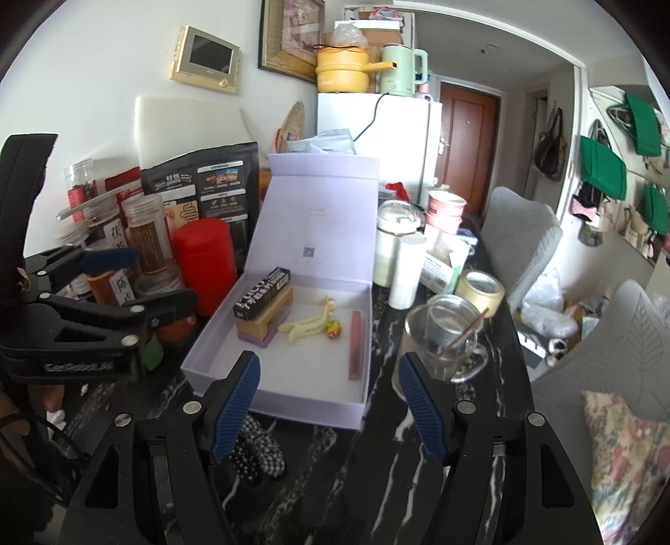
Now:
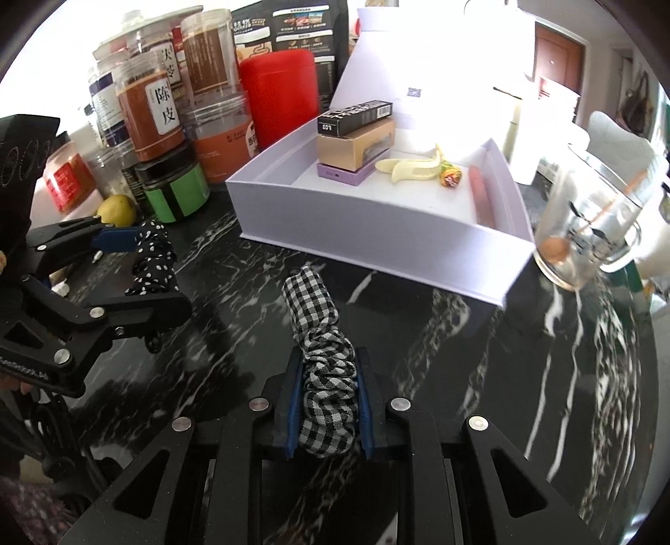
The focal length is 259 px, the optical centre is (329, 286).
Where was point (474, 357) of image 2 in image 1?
[339, 463]
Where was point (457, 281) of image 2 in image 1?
[327, 421]
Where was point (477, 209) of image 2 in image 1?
[350, 360]
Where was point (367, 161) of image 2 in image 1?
[271, 327]
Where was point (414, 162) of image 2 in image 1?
[305, 324]
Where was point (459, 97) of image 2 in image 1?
[345, 251]
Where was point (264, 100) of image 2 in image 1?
[194, 276]
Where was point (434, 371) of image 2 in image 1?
[314, 473]
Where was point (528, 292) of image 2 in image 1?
[383, 415]
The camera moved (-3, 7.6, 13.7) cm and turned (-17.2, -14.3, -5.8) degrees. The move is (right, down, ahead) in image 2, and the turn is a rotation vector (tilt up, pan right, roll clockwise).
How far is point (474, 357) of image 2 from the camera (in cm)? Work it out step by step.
Same point in image 1: (339, 463)
Lens distortion: too large to triangulate
Depth ≈ 13.7 cm
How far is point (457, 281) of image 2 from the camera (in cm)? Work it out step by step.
Same point in image 1: (327, 421)
Lens distortion: too large to triangulate
Depth ≈ 16.3 cm
